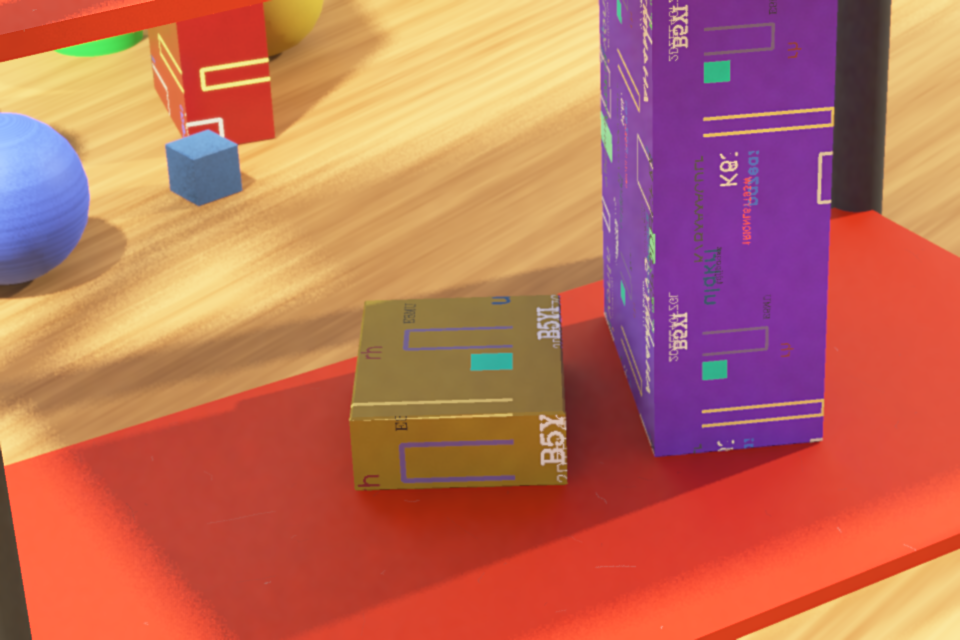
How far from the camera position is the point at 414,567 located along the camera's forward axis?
0.69 meters

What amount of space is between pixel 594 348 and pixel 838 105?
0.512ft

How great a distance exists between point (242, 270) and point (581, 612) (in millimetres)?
277

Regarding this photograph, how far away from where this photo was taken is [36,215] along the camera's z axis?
853 mm

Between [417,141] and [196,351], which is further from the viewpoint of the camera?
[417,141]

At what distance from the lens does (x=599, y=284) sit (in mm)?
854

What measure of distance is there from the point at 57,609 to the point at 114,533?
42mm

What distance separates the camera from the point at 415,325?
30.40 inches

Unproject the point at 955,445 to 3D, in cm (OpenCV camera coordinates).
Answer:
(15.6, 4.1, 74.1)

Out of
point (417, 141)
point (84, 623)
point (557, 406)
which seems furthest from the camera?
point (417, 141)

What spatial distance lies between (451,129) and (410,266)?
0.14 metres

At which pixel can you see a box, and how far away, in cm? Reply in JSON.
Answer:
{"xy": [459, 394], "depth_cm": 72.9}

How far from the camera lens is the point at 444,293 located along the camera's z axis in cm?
86.6

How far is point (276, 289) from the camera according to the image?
875mm

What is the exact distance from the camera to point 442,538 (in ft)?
2.31

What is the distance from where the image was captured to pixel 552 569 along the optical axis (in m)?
0.69

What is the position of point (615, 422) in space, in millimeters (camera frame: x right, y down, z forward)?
(46, 35, 763)

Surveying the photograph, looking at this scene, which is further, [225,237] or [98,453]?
[225,237]
